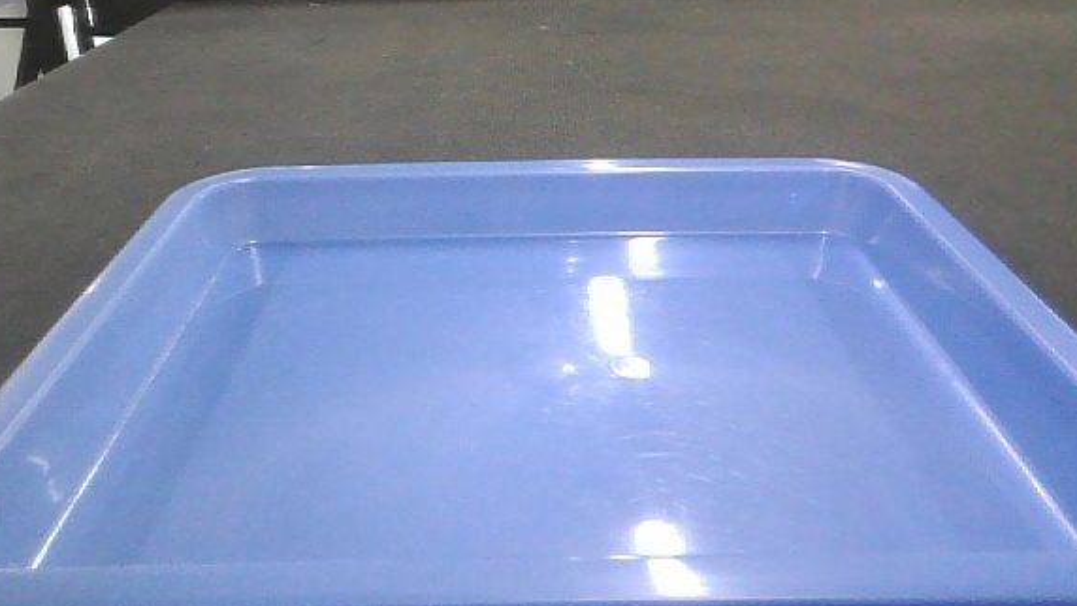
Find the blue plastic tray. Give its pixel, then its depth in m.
(776, 386), 0.320 m
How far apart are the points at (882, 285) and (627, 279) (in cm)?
10.5
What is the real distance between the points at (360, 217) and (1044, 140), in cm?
40.7
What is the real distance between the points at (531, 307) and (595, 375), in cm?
5.5
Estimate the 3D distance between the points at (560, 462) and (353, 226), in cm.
18.7
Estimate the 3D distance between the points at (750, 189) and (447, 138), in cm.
21.5
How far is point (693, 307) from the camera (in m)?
0.372
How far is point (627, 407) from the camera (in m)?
0.310
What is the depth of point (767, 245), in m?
0.426
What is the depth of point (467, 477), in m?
0.282
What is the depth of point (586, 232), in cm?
43.1
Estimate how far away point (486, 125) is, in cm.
60.0
